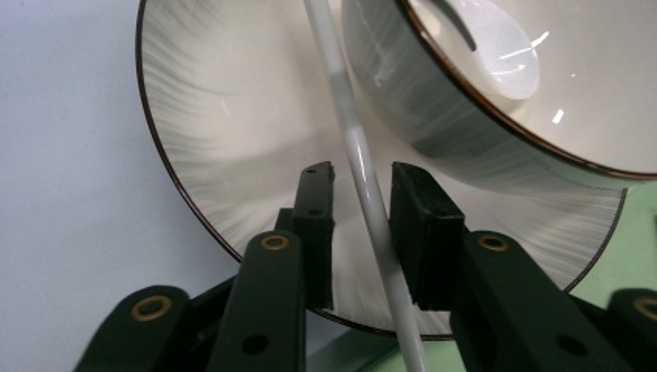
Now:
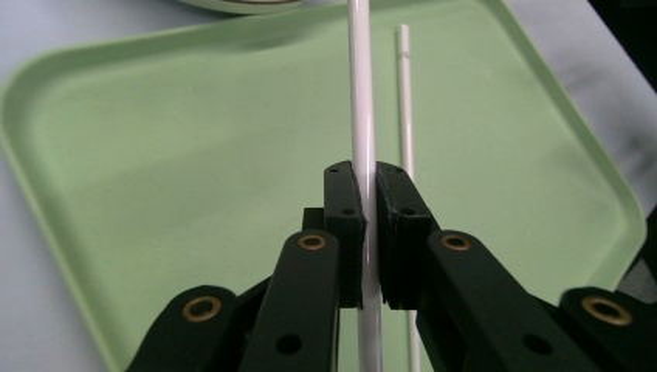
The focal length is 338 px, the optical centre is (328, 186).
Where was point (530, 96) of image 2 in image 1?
out of view
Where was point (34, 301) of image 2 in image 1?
out of view
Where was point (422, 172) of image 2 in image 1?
out of view
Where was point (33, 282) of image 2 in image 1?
out of view
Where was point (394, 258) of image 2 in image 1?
on the gripper
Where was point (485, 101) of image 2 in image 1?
out of view
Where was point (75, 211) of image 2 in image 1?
out of view
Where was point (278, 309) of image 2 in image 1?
on the gripper
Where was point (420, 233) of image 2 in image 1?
on the gripper
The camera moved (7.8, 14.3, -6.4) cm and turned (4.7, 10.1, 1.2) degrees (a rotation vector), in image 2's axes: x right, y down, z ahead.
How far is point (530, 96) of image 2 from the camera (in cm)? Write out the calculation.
In image 1: out of view, so can't triangulate
Depth by eye ≈ 30.1 cm
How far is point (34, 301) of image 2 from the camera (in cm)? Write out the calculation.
In image 1: out of view, so can't triangulate
Depth by eye ≈ 12.5 cm
